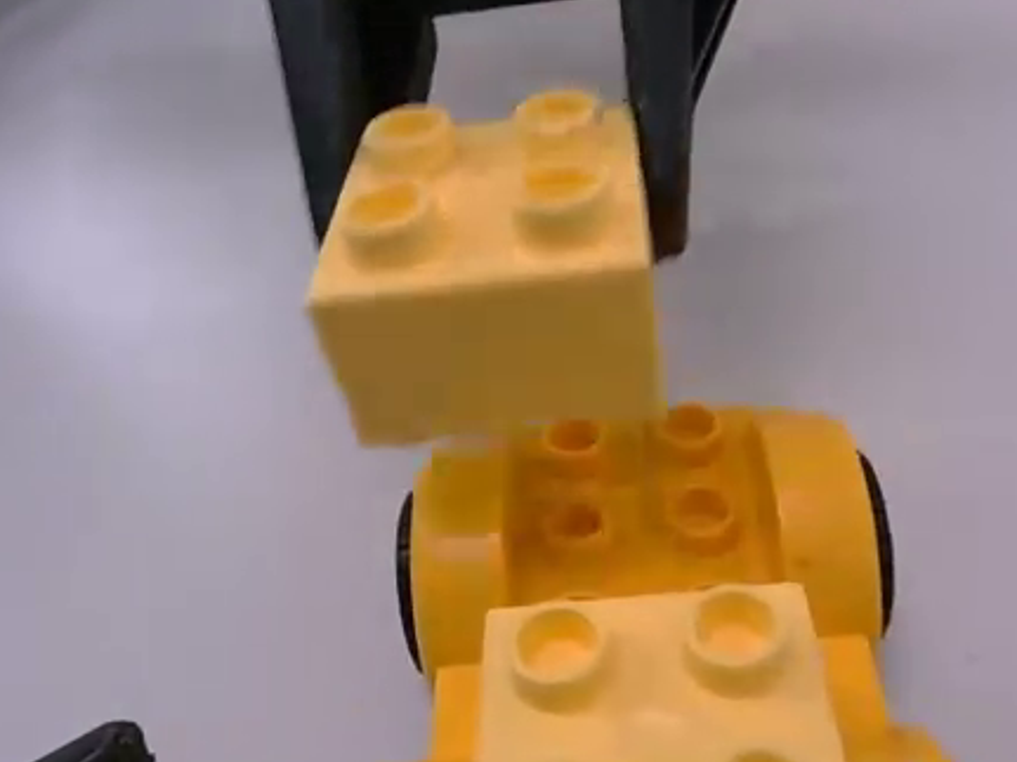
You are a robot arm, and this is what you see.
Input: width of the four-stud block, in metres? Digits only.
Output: 0.032
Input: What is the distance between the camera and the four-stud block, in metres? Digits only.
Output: 0.086
